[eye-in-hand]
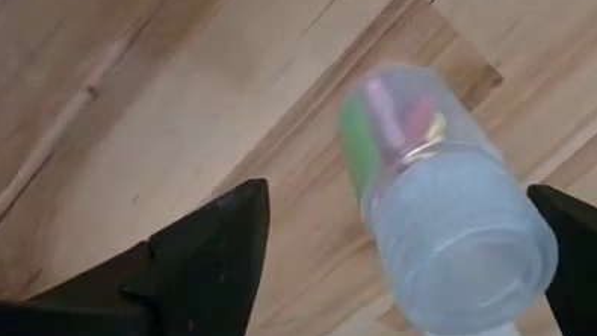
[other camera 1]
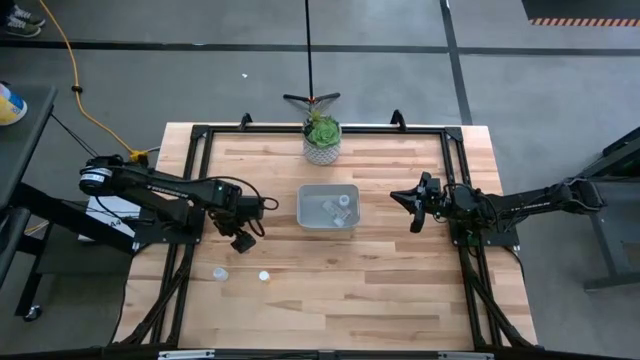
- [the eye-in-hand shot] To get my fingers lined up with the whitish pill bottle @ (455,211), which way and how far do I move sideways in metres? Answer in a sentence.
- With respect to the gripper tips, the lateral displacement of the whitish pill bottle @ (455,211) is 0.006 meters right.
